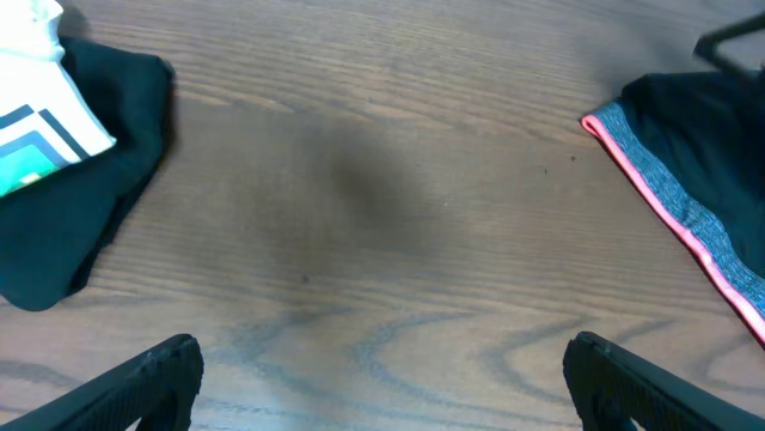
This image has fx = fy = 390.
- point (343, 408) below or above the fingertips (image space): below
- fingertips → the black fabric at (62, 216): 28.6 cm
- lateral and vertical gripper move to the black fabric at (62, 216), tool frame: 22.6 cm to the left and 4.6 cm down
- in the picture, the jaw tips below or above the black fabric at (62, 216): below
